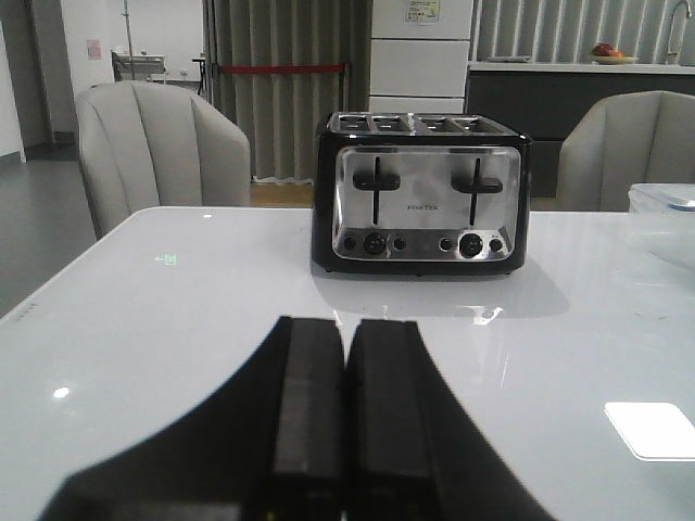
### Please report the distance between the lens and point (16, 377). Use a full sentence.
In camera coordinates, point (16, 377) has a depth of 450 millimetres.

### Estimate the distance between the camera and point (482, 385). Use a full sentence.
Point (482, 385) sits 450 millimetres from the camera.

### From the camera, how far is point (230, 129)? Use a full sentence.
From the look of it, point (230, 129) is 1640 millimetres from the camera.

